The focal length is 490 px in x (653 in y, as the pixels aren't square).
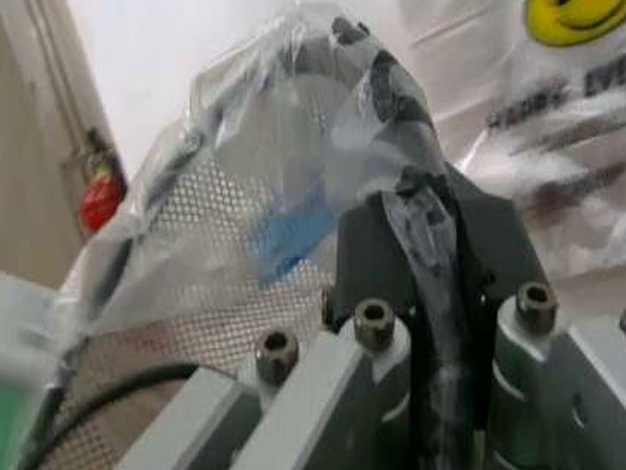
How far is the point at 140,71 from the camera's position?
78.6 cm

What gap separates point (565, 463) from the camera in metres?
0.083

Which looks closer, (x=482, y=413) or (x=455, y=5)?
(x=482, y=413)

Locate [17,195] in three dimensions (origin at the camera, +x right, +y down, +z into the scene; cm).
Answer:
(-106.1, -11.2, 186.5)

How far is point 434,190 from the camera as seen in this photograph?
0.118m

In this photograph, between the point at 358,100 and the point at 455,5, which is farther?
the point at 455,5

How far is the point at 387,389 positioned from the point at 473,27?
0.393m

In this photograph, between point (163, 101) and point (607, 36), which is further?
point (163, 101)

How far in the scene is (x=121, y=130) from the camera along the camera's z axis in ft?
2.836

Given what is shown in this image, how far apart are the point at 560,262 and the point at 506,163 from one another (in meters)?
0.081

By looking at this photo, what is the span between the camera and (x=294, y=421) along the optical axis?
7.1 centimetres

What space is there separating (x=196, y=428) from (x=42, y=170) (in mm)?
2133

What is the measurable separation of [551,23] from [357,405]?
386 millimetres

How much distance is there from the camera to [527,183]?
42.0 centimetres

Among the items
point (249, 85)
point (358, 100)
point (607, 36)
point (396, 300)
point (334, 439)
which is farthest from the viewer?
point (607, 36)

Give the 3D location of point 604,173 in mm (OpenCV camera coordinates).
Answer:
(237, -36, 373)

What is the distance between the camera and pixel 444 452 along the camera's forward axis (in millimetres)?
99

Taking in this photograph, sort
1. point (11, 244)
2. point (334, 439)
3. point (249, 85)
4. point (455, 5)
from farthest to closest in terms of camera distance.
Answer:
point (11, 244) → point (455, 5) → point (249, 85) → point (334, 439)

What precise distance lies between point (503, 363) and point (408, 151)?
4.7 cm

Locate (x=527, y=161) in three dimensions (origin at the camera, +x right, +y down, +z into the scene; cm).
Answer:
(19.2, -4.8, 41.8)

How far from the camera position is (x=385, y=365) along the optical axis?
0.290ft

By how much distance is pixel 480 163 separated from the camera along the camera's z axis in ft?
1.466

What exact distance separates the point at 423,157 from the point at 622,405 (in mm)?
67
